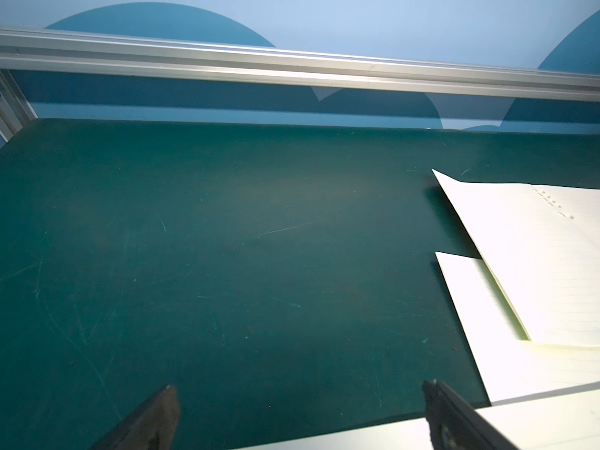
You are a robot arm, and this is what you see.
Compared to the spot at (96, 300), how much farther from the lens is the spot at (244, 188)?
9.3cm

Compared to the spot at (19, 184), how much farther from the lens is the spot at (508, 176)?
7.9cm

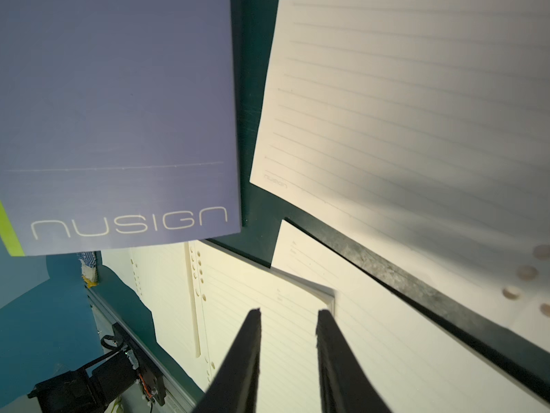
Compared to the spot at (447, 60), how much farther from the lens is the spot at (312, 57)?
3.1cm

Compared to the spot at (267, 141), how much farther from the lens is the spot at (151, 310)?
21.3cm

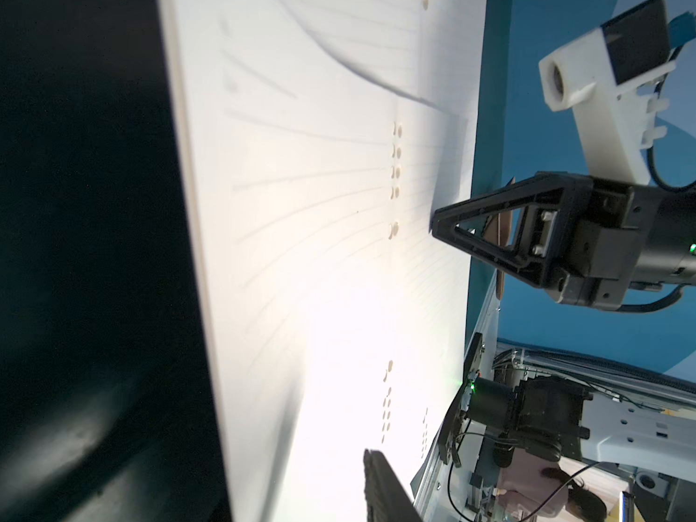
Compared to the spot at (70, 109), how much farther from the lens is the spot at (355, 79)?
5.0cm

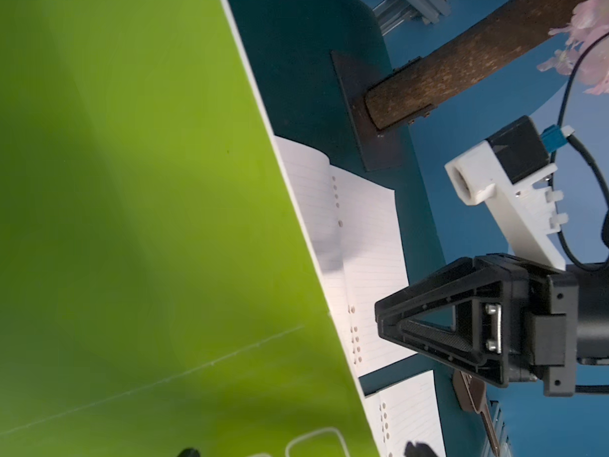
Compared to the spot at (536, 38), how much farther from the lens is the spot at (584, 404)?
19.3cm

